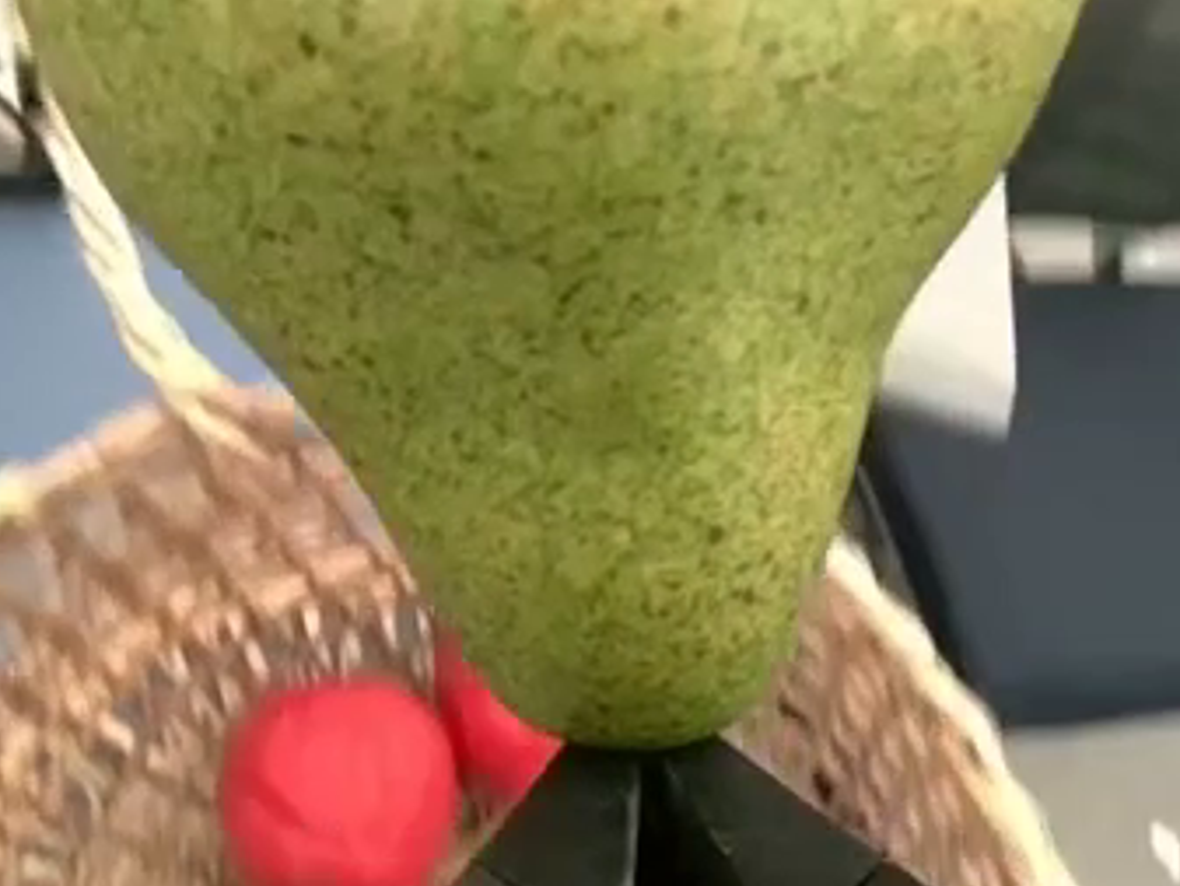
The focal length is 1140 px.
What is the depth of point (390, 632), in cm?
41.6
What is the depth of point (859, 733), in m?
0.261
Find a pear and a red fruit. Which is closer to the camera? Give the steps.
Pear: pixel (561, 176), depth ≈ 6.5 cm
Red fruit: pixel (344, 793), depth ≈ 34.2 cm
Comparison: 6.5 < 34.2
Closer to the camera: pear
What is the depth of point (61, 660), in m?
0.321
